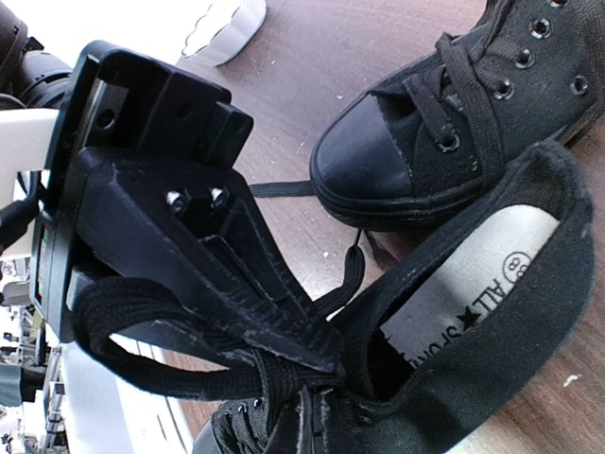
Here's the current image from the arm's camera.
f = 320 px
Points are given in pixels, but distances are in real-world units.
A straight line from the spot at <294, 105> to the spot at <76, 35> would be 57.5 centimetres long.
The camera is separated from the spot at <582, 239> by 6.3 centimetres.
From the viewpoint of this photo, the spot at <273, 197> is 23.8 centimetres away.
